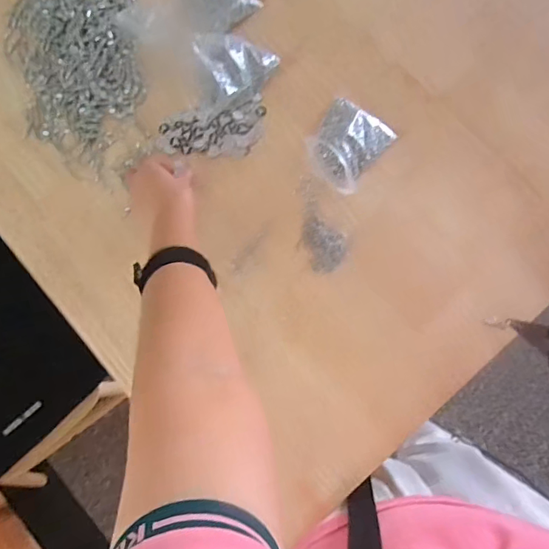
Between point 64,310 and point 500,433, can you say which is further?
point 500,433

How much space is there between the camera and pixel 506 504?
0.55 m

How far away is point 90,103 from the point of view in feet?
1.95

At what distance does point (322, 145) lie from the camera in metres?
0.57

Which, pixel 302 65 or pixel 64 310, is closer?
pixel 64 310

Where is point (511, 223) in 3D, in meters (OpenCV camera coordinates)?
(0.292, -0.063, 0.576)

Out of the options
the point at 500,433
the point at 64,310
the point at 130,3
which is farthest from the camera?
the point at 500,433

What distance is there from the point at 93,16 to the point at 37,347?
70.4 cm

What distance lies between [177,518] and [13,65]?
2.065 ft

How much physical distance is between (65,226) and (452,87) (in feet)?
1.74

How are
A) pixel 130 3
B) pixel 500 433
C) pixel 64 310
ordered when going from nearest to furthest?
pixel 64 310 → pixel 130 3 → pixel 500 433

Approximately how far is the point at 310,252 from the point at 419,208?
0.490 ft

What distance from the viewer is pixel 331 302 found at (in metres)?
0.56

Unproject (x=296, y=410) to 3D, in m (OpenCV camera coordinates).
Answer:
(0.026, 0.159, 0.546)

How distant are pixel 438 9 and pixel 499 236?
0.33m

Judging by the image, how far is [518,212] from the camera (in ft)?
1.90

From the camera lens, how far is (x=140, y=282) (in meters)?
0.42

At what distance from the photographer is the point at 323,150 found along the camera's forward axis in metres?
0.57

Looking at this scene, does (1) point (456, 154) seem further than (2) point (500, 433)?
No

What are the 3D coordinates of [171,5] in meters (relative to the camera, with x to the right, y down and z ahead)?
(-0.131, -0.343, 0.593)

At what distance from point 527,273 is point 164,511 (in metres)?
0.50

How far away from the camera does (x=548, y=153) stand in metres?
0.59

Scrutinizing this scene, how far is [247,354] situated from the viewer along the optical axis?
54.9cm
